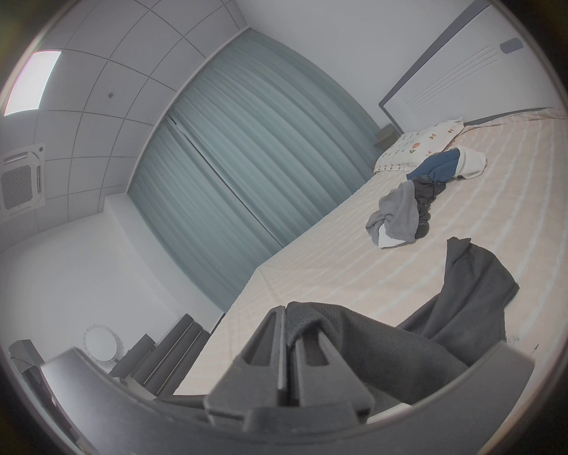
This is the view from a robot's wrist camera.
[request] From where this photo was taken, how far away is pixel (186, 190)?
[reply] 1.8 m
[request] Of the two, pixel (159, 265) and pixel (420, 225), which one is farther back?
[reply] pixel (159, 265)
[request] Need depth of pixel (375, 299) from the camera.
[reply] 0.3 m
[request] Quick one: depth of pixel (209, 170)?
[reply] 1.7 m
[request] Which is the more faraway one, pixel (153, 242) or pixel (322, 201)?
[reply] pixel (153, 242)
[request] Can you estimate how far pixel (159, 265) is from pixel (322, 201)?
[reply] 2.5 m
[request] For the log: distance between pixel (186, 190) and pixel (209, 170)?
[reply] 0.5 m
